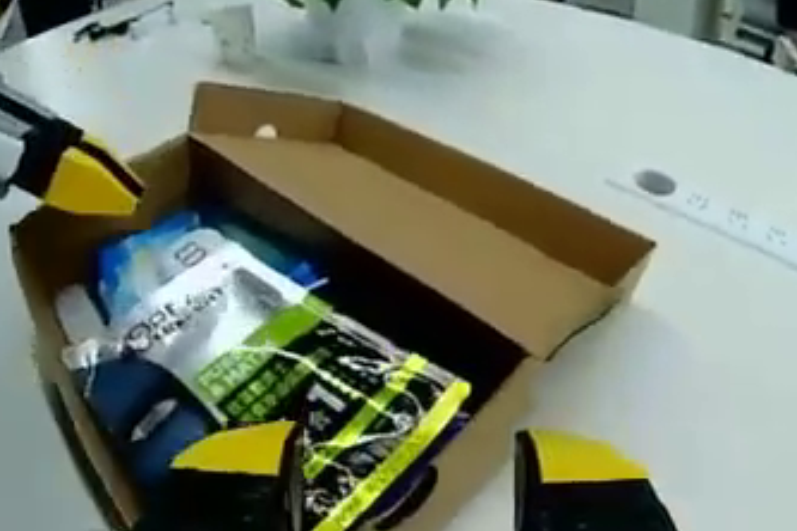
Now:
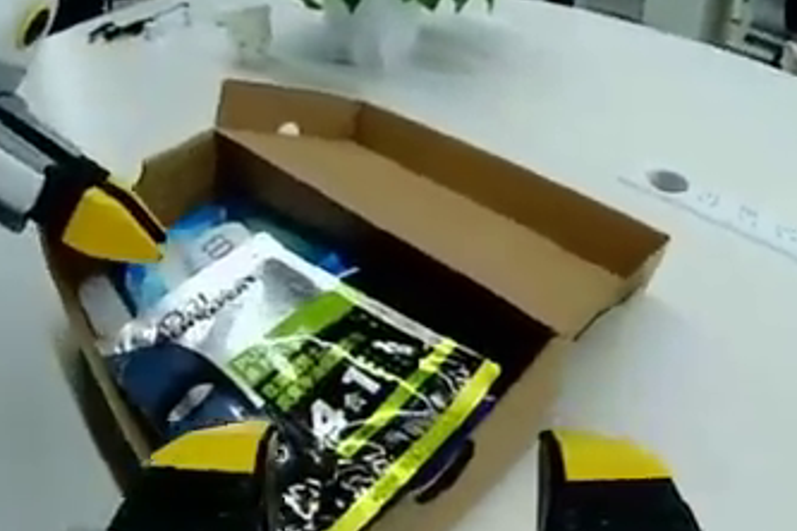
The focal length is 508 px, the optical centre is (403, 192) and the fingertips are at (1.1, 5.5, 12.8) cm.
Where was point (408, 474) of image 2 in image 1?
[371, 498]
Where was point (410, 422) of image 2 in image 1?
[375, 443]
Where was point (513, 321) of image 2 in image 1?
[485, 338]
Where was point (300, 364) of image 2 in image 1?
[264, 380]
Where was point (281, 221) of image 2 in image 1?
[254, 228]
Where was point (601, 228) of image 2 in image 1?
[586, 234]
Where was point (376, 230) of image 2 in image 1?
[346, 241]
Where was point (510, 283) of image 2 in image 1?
[483, 298]
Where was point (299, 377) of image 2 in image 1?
[263, 394]
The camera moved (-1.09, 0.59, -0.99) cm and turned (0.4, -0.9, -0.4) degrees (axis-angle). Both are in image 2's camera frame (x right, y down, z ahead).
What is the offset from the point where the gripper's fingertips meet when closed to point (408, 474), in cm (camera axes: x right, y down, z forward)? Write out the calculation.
In image 1: (371, 498)
Lens distortion: too large to triangulate
Depth ≈ 16.4 cm
Right of the camera ≈ 0.2 cm
Down from the camera ≈ 10.2 cm
From the fingertips = (right, down, depth) - fingertips = (0.2, 10.2, 16.4) - (1.1, 5.5, 12.8) = (-0.9, 4.7, 3.6) cm
Between the fingers? no
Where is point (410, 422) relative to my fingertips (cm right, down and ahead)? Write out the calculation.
In image 1: (375, 443)
Lens distortion: too large to triangulate
Depth ≈ 18.3 cm
Right of the camera ≈ 0.3 cm
Down from the camera ≈ 8.9 cm
From the fingertips = (right, down, depth) - fingertips = (0.3, 8.9, 18.3) - (1.1, 5.5, 12.8) = (-0.8, 3.4, 5.5) cm
Between the fingers? no
